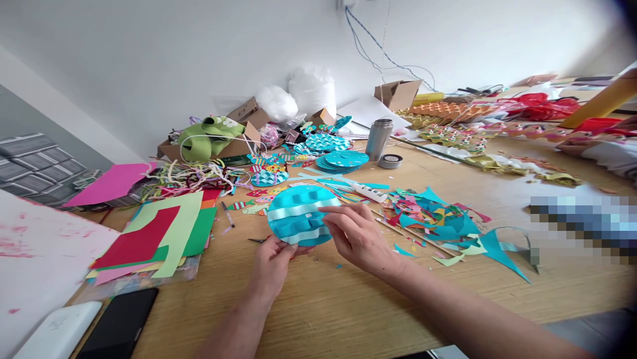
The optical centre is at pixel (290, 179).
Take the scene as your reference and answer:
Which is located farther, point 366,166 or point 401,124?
point 401,124

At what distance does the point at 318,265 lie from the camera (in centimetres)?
29.7

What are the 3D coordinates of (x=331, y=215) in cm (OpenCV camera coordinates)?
(5.8, 6.8, 22.1)

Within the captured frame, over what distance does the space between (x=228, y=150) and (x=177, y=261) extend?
44.6 centimetres

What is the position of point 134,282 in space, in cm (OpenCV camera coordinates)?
(-32.3, 28.4, 32.1)

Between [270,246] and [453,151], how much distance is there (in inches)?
28.72

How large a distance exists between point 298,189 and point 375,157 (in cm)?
41.8

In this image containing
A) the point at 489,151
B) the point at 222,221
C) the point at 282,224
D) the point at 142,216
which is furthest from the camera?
the point at 489,151

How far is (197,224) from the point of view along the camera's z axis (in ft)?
1.37

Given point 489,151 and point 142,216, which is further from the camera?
point 489,151

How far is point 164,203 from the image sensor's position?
1.705ft

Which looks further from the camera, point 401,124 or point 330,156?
point 401,124

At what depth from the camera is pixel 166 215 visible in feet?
1.53

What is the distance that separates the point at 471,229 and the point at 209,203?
0.64 metres

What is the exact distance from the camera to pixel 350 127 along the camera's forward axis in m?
0.80

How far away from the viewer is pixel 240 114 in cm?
91.2

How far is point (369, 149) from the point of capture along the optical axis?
56.2 cm

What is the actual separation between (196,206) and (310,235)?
1.238ft

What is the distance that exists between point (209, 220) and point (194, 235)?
0.06 metres

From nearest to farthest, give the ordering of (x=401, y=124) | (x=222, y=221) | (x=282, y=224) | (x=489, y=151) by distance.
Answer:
(x=282, y=224), (x=222, y=221), (x=489, y=151), (x=401, y=124)

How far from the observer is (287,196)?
0.29 metres

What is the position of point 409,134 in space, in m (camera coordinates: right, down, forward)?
(0.564, -0.279, 0.739)

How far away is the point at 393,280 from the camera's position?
0.20 metres
